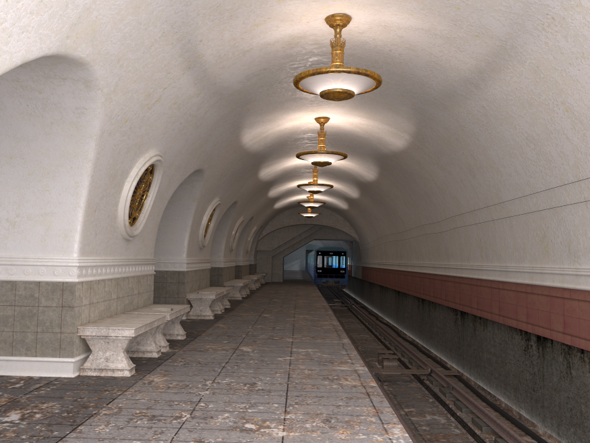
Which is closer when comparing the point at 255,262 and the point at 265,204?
the point at 265,204

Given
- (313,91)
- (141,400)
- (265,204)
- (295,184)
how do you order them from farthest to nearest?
(265,204), (295,184), (313,91), (141,400)

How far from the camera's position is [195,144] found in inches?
367

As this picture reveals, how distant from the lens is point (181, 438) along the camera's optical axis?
4.14 meters

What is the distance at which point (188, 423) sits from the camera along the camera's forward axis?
14.8 ft

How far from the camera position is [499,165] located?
8.67 m

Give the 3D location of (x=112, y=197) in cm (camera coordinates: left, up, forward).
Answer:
(216, 28, 702)

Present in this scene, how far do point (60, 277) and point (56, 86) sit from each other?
2.01m

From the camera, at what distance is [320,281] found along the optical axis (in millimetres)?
38117

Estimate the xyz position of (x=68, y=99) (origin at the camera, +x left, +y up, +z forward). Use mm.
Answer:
(2133, 1146, 5558)

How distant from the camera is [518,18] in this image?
564 cm

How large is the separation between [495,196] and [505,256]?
38.4 inches

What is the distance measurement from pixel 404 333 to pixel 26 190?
14573 mm

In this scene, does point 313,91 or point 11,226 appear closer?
point 11,226

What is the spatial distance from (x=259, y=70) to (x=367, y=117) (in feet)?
11.6

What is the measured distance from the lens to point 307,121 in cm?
1186

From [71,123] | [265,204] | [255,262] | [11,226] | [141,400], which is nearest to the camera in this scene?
[141,400]

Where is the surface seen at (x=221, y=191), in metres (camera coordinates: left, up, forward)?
(1.71, 0.70, 13.82)

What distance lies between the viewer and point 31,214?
20.4ft

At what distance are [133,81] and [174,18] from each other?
80 centimetres

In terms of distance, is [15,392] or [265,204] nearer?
[15,392]

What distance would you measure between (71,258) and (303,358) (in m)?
3.13

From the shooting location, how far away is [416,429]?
28.5 ft
